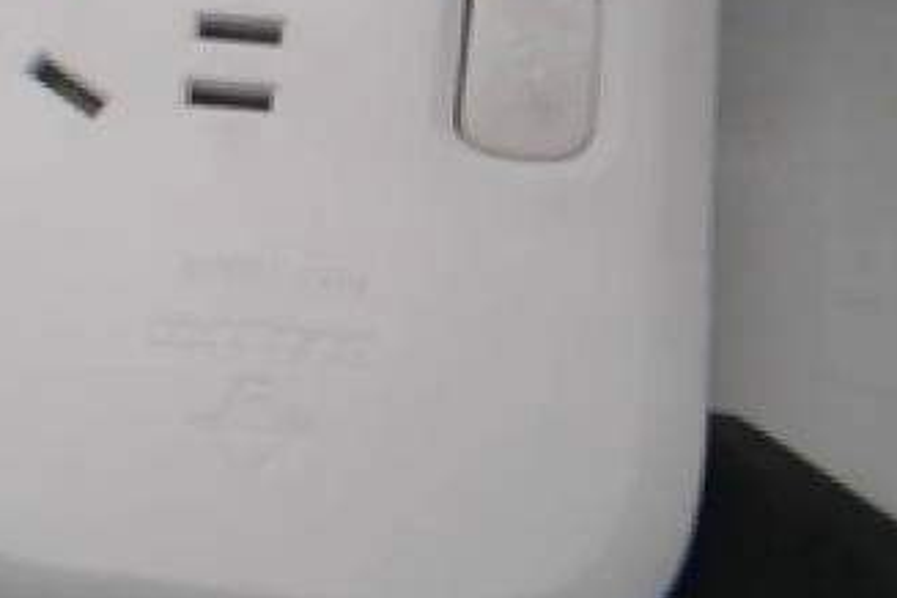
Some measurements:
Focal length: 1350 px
If someone at the camera is told to take the leftmost of the two, which do they pick, the switch located at (530,58) or the power strip located at (281,327)?
[A] the switch
[B] the power strip

[B] the power strip

Would the power strip located at (281,327) be right of centre in a horizontally flipped copy of this image?
[A] no
[B] yes

[B] yes

